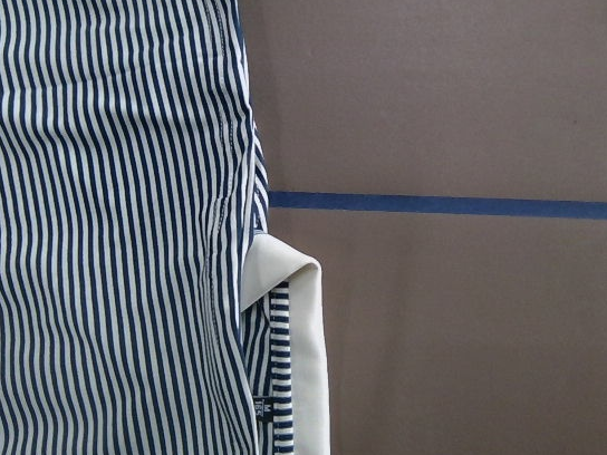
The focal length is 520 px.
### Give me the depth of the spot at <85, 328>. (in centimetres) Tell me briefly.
The depth of the spot at <85, 328> is 29.6 centimetres.

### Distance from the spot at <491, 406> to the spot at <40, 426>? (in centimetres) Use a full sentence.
The direct distance between the spot at <40, 426> and the spot at <491, 406> works out to 25.7 centimetres.

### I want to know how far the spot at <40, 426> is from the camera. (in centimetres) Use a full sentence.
Measured from the camera, the spot at <40, 426> is 29.3 centimetres away.

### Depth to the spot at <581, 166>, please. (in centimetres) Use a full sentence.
The distance from the camera to the spot at <581, 166> is 30.0 centimetres.

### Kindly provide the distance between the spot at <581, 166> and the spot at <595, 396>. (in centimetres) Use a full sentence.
Measured in 3D, the distance from the spot at <581, 166> to the spot at <595, 396> is 13.2 centimetres.

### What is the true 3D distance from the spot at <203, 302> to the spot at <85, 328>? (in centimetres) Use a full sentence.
Measured point to point, the spot at <203, 302> and the spot at <85, 328> are 7.0 centimetres apart.

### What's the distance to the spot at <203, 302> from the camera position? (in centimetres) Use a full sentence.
The spot at <203, 302> lies at roughly 29.1 centimetres from the camera.

